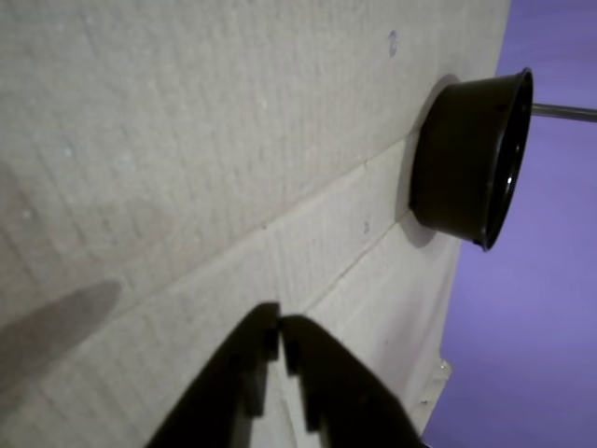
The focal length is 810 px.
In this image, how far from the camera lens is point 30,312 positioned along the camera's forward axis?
14.8 centimetres

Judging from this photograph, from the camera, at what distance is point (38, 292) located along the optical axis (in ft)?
0.50

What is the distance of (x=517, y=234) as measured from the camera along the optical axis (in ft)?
2.60

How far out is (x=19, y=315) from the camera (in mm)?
148
